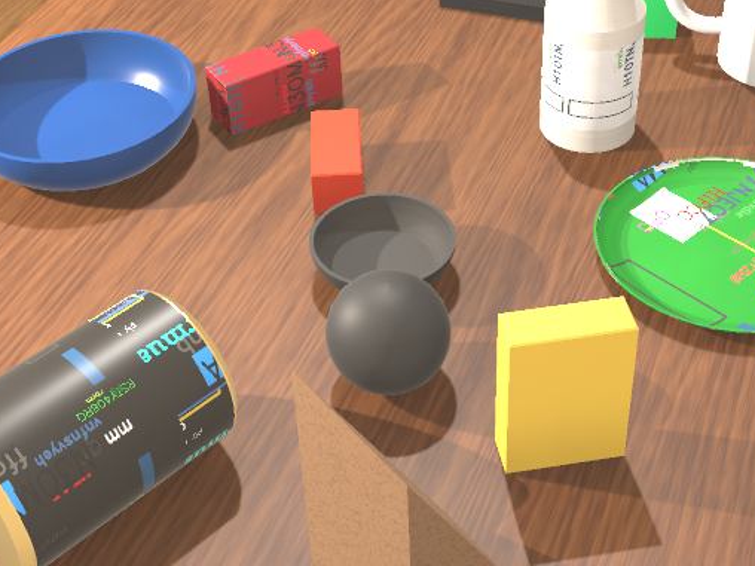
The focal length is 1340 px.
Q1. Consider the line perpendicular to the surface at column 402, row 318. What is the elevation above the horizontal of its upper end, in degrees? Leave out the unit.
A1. 53

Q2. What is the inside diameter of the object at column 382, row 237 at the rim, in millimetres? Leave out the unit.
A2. 69

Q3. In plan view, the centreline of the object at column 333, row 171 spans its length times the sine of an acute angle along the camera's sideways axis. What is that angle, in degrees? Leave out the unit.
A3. 0

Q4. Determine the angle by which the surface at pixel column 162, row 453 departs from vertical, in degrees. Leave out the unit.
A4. 2

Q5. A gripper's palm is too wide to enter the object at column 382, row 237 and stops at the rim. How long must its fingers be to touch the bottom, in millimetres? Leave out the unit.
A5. 17

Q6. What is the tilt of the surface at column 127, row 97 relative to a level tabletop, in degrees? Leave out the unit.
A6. 0

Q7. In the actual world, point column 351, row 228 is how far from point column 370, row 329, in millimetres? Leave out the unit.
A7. 124

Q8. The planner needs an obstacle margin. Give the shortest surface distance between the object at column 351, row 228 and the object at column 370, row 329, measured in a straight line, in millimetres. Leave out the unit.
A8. 9

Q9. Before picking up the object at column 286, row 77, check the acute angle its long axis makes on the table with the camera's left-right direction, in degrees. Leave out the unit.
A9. 32

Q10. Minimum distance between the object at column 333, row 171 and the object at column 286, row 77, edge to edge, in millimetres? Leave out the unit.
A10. 37

